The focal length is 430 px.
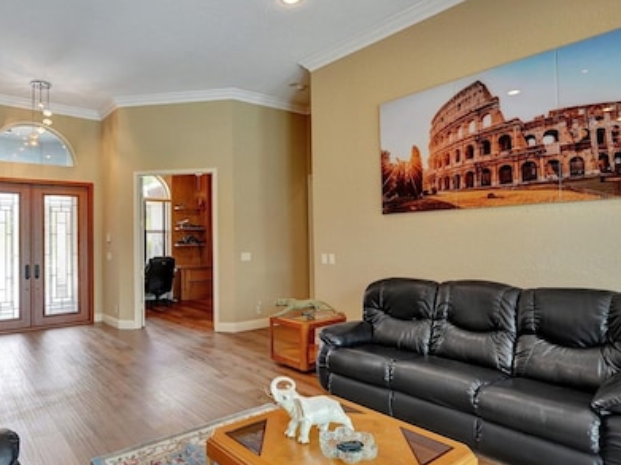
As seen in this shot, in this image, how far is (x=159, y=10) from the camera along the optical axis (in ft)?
12.6

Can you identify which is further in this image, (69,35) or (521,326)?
(69,35)

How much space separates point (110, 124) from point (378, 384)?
5.53 meters

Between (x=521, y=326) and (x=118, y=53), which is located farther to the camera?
(x=118, y=53)

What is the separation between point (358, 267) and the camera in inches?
189

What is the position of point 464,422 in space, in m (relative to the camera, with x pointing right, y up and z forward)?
(0.92, -1.18, 2.87)

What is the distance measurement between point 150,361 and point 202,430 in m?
1.90

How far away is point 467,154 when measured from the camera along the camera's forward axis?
398cm

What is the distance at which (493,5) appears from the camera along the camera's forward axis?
386 centimetres

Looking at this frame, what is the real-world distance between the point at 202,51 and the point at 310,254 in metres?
3.55

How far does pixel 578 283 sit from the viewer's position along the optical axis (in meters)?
3.45

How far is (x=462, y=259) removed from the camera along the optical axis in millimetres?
4027

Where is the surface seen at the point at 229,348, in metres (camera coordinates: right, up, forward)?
(-1.02, -1.43, 5.16)

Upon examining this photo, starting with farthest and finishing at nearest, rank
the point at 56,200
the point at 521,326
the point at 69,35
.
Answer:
the point at 56,200 > the point at 69,35 > the point at 521,326

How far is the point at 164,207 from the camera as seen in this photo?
30.7 ft

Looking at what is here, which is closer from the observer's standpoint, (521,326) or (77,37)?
(521,326)

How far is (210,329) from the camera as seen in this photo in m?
6.23

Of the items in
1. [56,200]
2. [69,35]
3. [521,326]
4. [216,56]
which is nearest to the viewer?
[521,326]

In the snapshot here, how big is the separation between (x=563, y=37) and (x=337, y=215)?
8.00ft

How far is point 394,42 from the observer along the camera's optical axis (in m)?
4.49

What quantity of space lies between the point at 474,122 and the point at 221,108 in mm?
3520

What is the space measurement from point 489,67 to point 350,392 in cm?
287

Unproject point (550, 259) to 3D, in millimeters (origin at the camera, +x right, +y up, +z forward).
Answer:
(1726, -201, 3576)
